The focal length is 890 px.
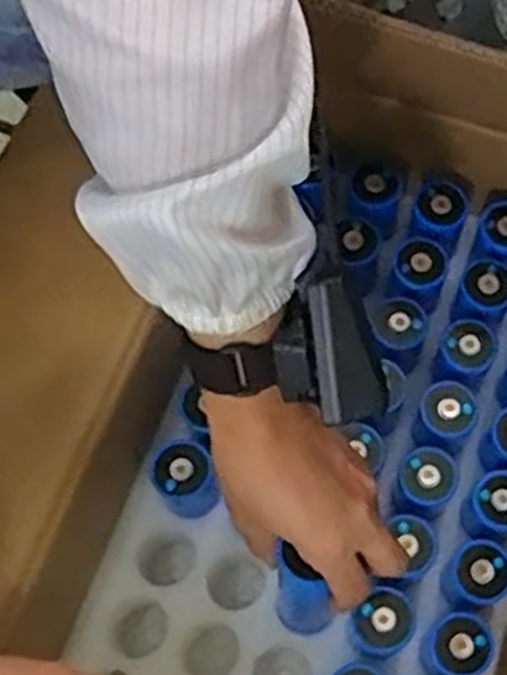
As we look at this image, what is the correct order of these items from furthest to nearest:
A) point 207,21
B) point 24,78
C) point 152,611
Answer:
point 152,611 > point 24,78 > point 207,21

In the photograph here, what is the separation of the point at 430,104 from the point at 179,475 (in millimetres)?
302

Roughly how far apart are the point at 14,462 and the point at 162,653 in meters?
0.17

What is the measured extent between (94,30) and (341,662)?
1.391 ft

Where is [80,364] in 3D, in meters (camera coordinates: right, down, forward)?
(-0.102, 0.017, 0.560)

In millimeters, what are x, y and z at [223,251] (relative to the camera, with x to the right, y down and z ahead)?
(-11, -35, 374)

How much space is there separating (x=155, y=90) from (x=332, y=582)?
268 mm

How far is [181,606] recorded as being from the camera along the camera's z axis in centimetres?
61.4

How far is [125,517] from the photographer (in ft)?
2.04

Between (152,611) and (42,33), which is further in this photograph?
(152,611)

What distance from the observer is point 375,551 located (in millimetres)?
477

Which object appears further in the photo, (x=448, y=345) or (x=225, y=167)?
(x=448, y=345)

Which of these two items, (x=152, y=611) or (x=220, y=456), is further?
(x=152, y=611)

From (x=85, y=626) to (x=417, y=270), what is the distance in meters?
0.33

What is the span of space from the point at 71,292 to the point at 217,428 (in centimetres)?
17.3

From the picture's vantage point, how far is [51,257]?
0.59m

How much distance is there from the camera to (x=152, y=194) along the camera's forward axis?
1.191ft

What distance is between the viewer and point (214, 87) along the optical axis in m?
0.34

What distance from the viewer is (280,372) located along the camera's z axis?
1.352 ft

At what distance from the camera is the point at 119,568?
618 mm

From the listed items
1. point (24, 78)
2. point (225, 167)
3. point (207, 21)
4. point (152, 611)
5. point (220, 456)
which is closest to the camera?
point (207, 21)

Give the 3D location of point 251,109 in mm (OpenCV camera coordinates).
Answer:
(1, -88, 355)

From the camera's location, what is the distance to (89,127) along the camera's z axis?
14.60 inches
